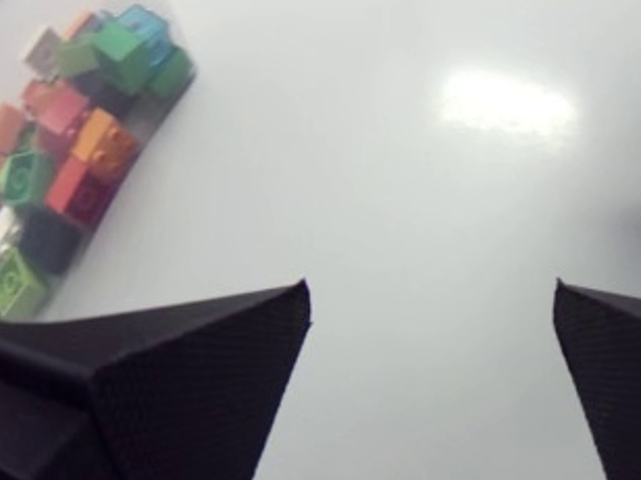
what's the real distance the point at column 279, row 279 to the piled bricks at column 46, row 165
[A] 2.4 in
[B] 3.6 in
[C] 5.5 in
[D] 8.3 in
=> C
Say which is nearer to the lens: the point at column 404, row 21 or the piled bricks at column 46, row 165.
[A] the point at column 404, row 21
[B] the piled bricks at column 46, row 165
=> B
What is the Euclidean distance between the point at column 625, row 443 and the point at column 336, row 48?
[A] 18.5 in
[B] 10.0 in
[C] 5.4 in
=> B
